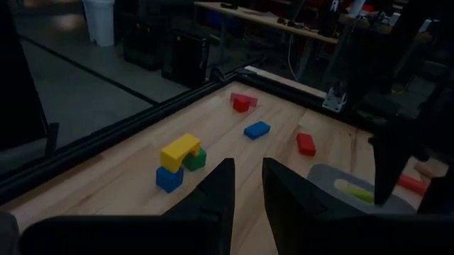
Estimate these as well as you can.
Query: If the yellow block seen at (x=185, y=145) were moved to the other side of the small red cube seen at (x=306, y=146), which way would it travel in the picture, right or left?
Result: Right.
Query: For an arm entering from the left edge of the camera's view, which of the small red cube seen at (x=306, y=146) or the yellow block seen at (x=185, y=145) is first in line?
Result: The yellow block.
